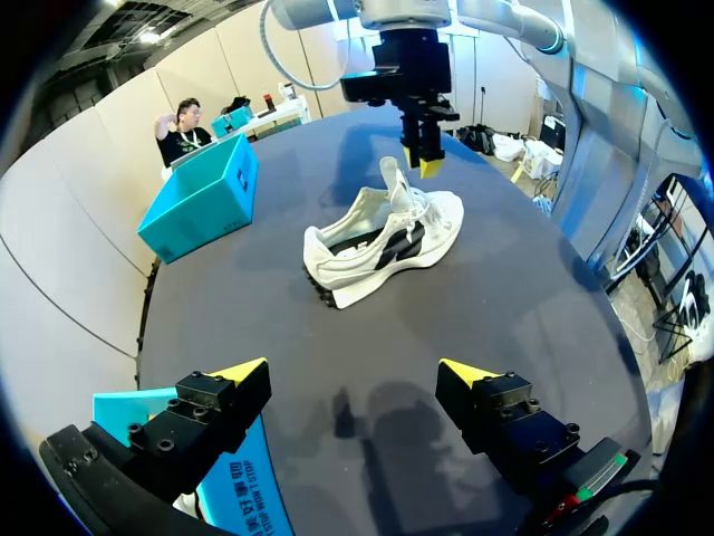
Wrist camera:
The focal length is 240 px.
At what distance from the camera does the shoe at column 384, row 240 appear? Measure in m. 0.301 m.
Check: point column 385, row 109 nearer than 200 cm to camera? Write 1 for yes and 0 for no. 1
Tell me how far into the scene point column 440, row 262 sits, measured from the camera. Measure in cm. 36.9 cm.
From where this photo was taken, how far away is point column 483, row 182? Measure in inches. 18.6 in.
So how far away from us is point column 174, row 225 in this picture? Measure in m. 0.436 m.
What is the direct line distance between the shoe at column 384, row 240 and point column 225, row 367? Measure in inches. 12.5 in.
